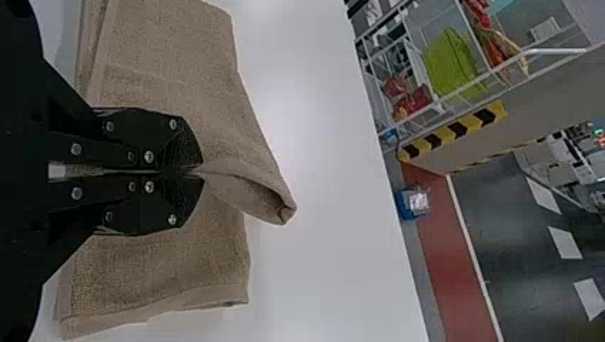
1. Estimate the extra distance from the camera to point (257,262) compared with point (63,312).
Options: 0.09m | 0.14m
0.14m
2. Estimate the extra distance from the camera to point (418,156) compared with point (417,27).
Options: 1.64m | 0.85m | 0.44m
0.44m
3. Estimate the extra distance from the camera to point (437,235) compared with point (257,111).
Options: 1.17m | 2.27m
2.27m
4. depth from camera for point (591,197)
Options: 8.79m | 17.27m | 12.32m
8.79m
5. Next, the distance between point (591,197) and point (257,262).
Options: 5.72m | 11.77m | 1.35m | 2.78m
11.77m
